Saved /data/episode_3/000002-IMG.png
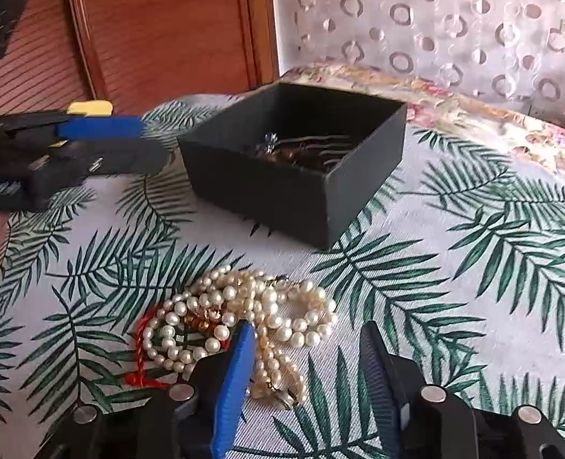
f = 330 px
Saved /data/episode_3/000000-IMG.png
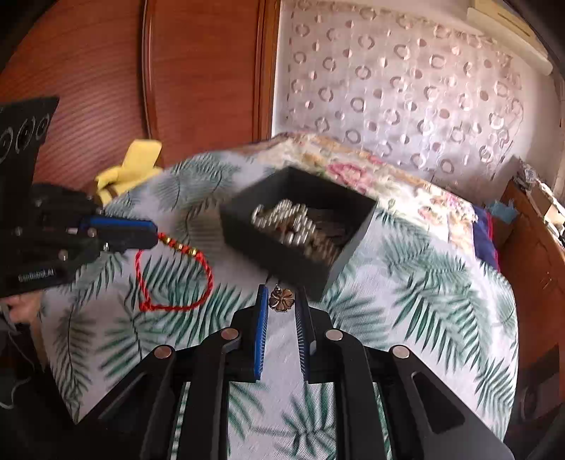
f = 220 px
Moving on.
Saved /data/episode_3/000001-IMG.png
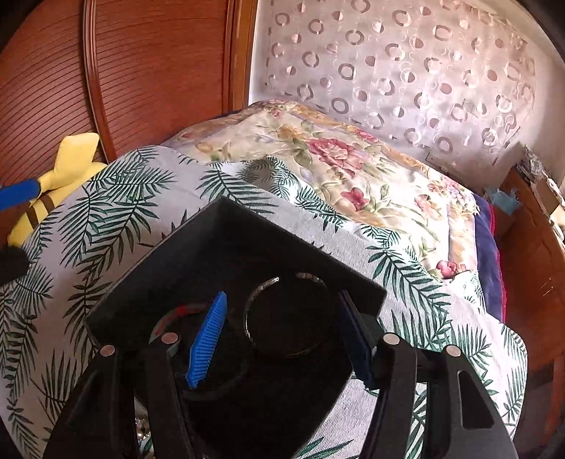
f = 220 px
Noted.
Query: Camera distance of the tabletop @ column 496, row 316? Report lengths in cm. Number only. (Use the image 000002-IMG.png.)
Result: 15.3
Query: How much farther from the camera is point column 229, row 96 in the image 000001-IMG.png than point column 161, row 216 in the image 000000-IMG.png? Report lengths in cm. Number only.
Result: 81.2
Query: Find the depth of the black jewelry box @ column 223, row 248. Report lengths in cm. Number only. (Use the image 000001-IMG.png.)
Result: 17.5
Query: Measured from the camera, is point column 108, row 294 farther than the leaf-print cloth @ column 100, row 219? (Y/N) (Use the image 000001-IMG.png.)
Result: N
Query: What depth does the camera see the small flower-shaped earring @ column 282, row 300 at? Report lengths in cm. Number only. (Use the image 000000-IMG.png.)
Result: 11.8
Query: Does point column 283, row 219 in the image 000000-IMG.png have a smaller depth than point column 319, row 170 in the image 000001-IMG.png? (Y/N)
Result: Y
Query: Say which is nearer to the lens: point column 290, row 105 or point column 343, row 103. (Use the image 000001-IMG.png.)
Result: point column 290, row 105
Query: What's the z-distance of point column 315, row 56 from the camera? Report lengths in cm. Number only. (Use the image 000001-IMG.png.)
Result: 145.9
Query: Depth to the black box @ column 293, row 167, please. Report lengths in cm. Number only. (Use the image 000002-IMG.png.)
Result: 17.7
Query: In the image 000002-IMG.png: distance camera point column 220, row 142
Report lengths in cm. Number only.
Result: 26.7
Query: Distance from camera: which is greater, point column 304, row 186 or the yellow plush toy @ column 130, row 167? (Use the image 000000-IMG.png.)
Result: yellow plush toy @ column 130, row 167
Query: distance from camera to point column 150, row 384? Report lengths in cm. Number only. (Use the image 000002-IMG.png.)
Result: 15.2
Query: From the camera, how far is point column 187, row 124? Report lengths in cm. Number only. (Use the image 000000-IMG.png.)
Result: 86.9
